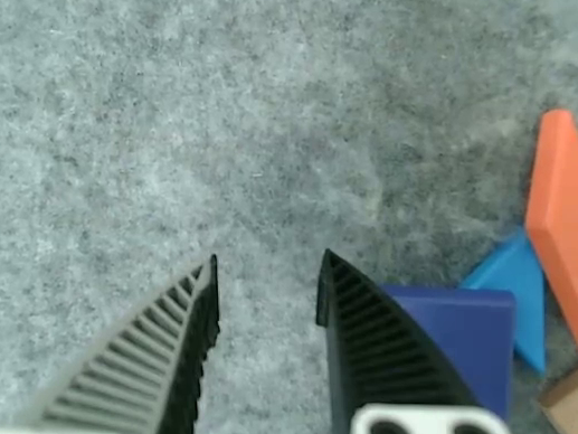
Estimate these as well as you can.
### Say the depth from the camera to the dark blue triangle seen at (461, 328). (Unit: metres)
0.132 metres

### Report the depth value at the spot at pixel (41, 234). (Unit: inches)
5.8 inches

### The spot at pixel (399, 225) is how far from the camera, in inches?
6.2 inches

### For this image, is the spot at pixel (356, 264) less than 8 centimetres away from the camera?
no

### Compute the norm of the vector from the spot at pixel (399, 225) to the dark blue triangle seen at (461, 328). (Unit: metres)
0.037 metres

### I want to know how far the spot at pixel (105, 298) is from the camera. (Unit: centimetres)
15.1 centimetres

